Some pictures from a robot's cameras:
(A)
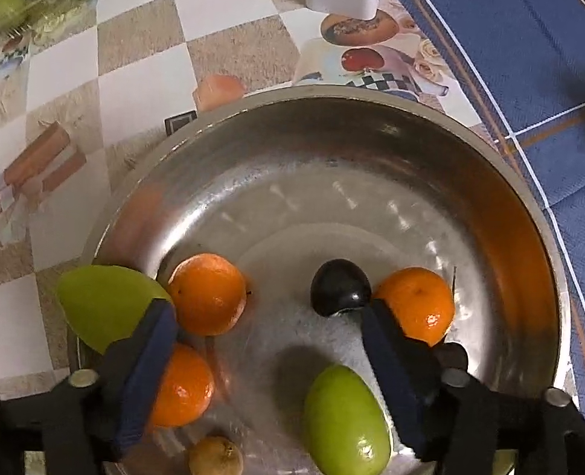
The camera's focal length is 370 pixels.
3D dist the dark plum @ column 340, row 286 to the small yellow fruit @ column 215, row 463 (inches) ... 3.9
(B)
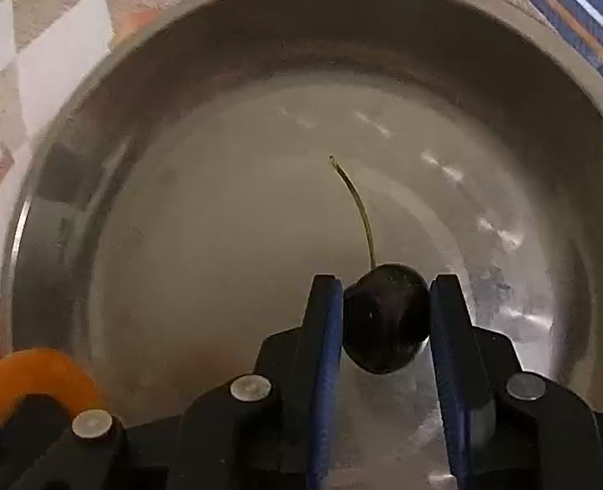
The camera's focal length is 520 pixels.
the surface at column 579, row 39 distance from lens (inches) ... 6.0
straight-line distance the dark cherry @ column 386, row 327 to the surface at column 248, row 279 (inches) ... 2.7
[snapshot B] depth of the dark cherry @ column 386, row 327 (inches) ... 5.0
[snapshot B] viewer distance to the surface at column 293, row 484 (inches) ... 2.9
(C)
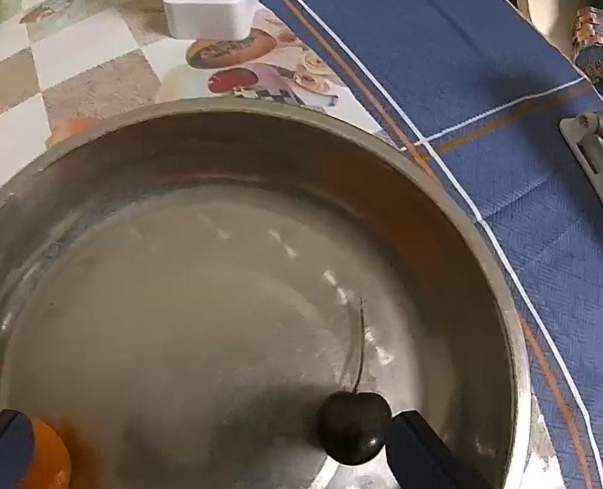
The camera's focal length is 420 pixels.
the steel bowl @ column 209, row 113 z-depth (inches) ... 6.3
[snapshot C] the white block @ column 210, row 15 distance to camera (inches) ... 8.2
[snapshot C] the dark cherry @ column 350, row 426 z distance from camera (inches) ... 5.1
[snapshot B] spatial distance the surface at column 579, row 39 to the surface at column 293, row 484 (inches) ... 6.5
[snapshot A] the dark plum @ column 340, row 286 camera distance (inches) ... 6.2
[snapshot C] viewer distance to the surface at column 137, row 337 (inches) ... 6.0
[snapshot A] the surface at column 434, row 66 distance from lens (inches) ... 7.9
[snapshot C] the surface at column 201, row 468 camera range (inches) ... 5.3
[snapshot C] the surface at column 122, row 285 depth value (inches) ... 6.3
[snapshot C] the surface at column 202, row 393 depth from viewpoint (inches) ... 5.8
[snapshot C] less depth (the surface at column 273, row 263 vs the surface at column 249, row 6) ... surface at column 273, row 263
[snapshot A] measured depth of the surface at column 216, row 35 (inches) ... 8.5
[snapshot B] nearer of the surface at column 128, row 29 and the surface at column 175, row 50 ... surface at column 175, row 50
